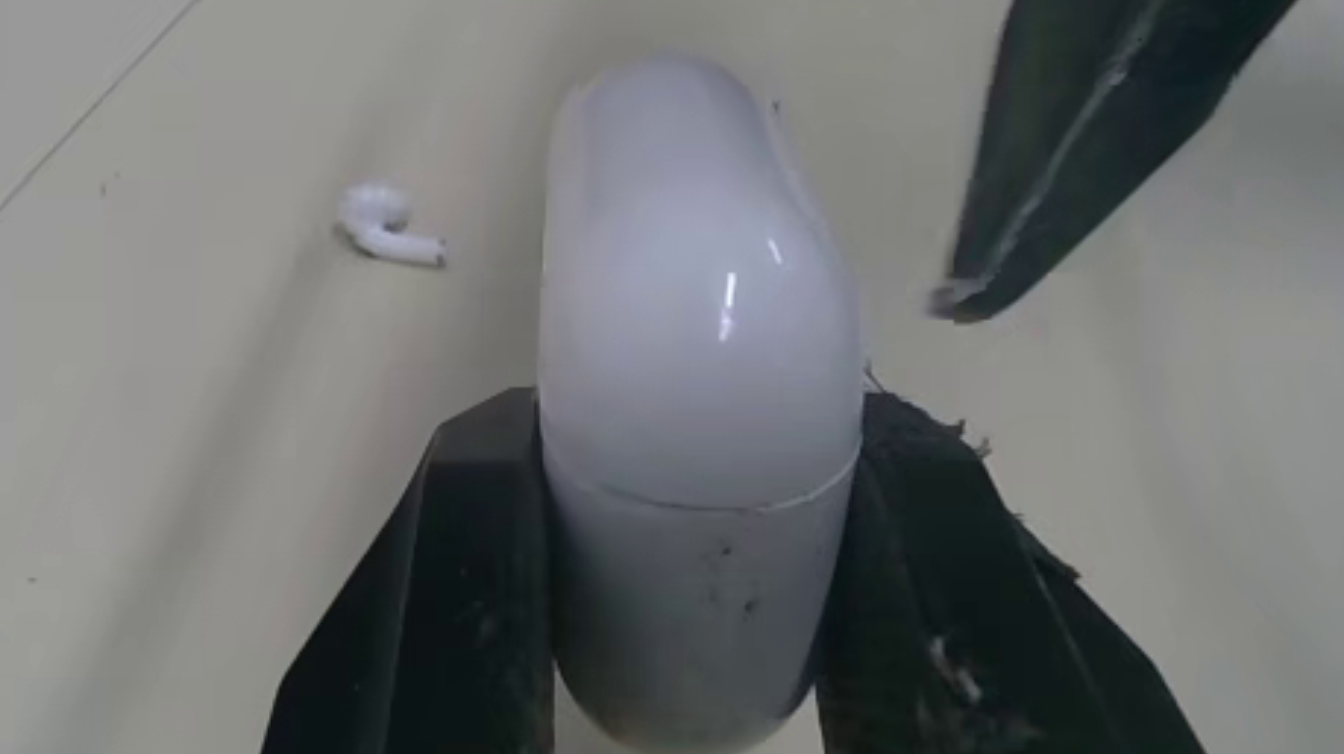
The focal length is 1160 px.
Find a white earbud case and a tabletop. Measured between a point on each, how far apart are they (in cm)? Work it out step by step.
White earbud case: pixel (691, 324), depth: about 6.7 cm
Tabletop: pixel (80, 500), depth: about 22.5 cm
Offset in the image plane: about 11.0 cm
Depth offset = 22.5 - 6.7 = 15.8 cm
Distance = sqrt(offset in the image plane^2 + depth offset^2) = sqrt(11.0^2 + 15.8^2) = 19.3 cm
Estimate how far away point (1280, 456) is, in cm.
23.0
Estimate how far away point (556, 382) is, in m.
0.073
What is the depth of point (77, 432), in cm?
23.8
